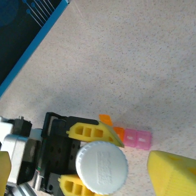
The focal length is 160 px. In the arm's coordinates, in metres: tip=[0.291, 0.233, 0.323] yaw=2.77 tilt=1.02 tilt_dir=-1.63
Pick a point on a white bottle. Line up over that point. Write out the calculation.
White bottle: at (102, 168)
Spot straight below the gripper: (103, 165)
Offset right in the image ≈ -0.001 m
Offset up in the image ≈ -0.001 m
Image right, in the arm's axes = (cos(yaw), sin(yaw)) = (cos(2.77), sin(2.77)) = (-0.932, 0.363)
Image up, in the arm's axes = (-sin(yaw), cos(yaw)) = (-0.363, -0.932)
Move = offset right · image right + offset up · image up = -0.001 · (-0.932, 0.363) + (-0.001) · (-0.363, -0.932) = (0.001, 0.001) m
Target = tip + move = (0.291, 0.233) + (0.001, 0.001) = (0.292, 0.234) m
Distance to move = √(0.001² + 0.001²) = 0.001 m
Already lined up (within 0.02 m)? 0.001 < 0.02, so yes
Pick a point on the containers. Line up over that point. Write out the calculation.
Containers: at (130, 136)
Spot straight below the gripper: (103, 165)
Offset right in the image ≈ -0.008 m (measured in the arm's xy plane; from this camera angle, the point appears right of the landing spot)
Offset up in the image ≈ 0.082 m
Image right, in the arm's axes = (cos(yaw), sin(yaw)) = (cos(2.77), sin(2.77)) = (-0.932, 0.363)
Image up, in the arm's axes = (-sin(yaw), cos(yaw)) = (-0.363, -0.932)
Move = offset right · image right + offset up · image up = -0.008 · (-0.932, 0.363) + 0.082 · (-0.363, -0.932) = (-0.022, -0.079) m
Target = tip + move = (0.291, 0.233) + (-0.022, -0.079) = (0.269, 0.154) m
Distance to move = √((-0.022)² + (-0.079)²) = 0.082 m
Already lined up (within 0.02 m)? 0.082 ≥ 0.02, so no
